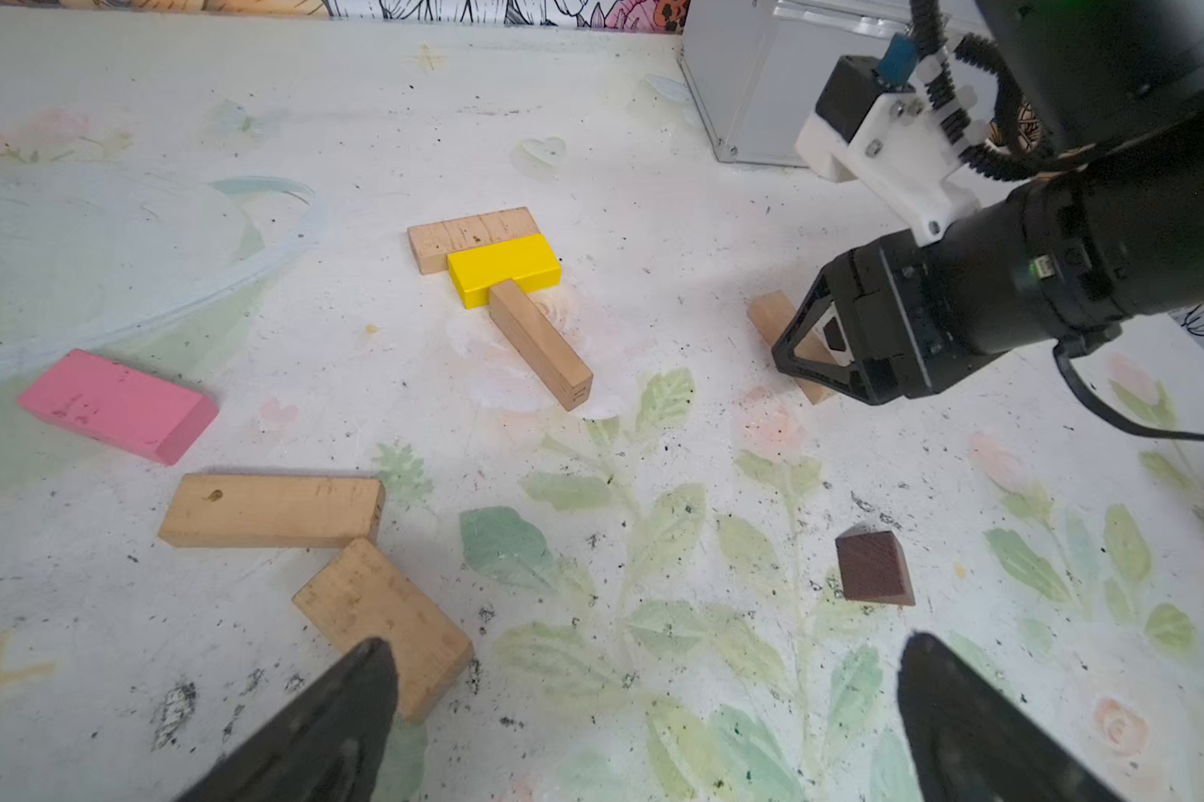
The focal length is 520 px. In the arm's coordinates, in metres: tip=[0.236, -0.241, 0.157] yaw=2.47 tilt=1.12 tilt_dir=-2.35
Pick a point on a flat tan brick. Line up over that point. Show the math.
Flat tan brick: pixel (270, 510)
Where the gripper would land: (564, 738)
Error right in the picture ≈ -0.128 m
Error up in the picture ≈ 0.071 m
Picture right, in the arm's axes = (cos(yaw), sin(yaw)) = (cos(2.47), sin(2.47)) = (-0.783, 0.622)
Picture up, in the arm's axes = (-sin(yaw), cos(yaw)) = (-0.622, -0.783)
Move = error right × picture right + error up × picture up = -0.128 × (-0.783, 0.622) + 0.071 × (-0.622, -0.783) = (0.056, -0.135) m
Target = tip + move = (0.236, -0.241) + (0.056, -0.135) = (0.292, -0.376) m
Distance to move = √(0.056² + (-0.135)²) = 0.146 m
Lined up before the move (within 0.02 m)? 0.146 ≥ 0.02, so no
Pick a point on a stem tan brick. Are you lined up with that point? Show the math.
Stem tan brick: pixel (539, 345)
Where the gripper would land: (564, 738)
Error right in the picture ≈ -0.031 m
Error up in the picture ≈ 0.161 m
Picture right, in the arm's axes = (cos(yaw), sin(yaw)) = (cos(2.47), sin(2.47)) = (-0.783, 0.622)
Picture up, in the arm's axes = (-sin(yaw), cos(yaw)) = (-0.622, -0.783)
Move = error right × picture right + error up × picture up = -0.031 × (-0.783, 0.622) + 0.161 × (-0.622, -0.783) = (-0.076, -0.145) m
Target = tip + move = (0.236, -0.241) + (-0.076, -0.145) = (0.160, -0.386) m
Distance to move = √((-0.076)² + (-0.145)²) = 0.164 m
Lined up (within 0.02 m)? 0.164 ≥ 0.02, so no
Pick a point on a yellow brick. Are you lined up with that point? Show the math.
Yellow brick: pixel (505, 268)
Where the gripper would land: (564, 738)
Error right in the picture ≈ -0.058 m
Error up in the picture ≈ 0.218 m
Picture right, in the arm's axes = (cos(yaw), sin(yaw)) = (cos(2.47), sin(2.47)) = (-0.783, 0.622)
Picture up, in the arm's axes = (-sin(yaw), cos(yaw)) = (-0.622, -0.783)
Move = error right × picture right + error up × picture up = -0.058 × (-0.783, 0.622) + 0.218 × (-0.622, -0.783) = (-0.090, -0.207) m
Target = tip + move = (0.236, -0.241) + (-0.090, -0.207) = (0.146, -0.448) m
Distance to move = √((-0.090)² + (-0.207)²) = 0.226 m
Lined up (within 0.02 m)? 0.226 ≥ 0.02, so no
